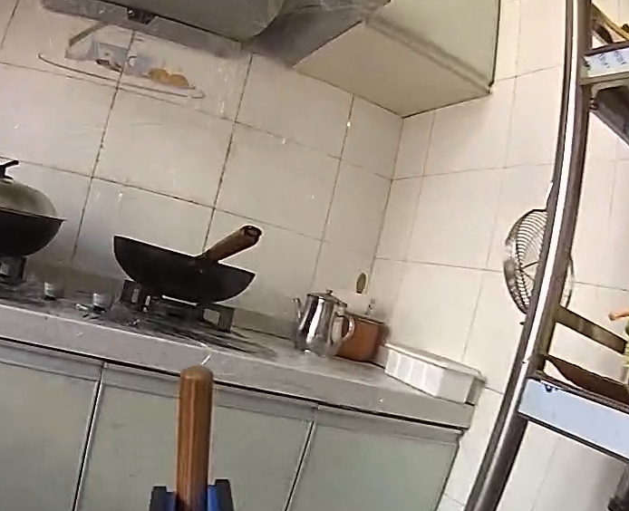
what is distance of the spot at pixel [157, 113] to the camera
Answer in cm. Maybe 140 cm.
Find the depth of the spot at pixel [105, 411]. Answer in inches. Depth: 32 in.
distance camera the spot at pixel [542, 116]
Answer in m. That's 1.20 m.
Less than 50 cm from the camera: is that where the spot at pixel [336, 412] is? No.
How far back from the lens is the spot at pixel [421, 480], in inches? I'd say 44 in.
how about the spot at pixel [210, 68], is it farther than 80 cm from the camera Yes.
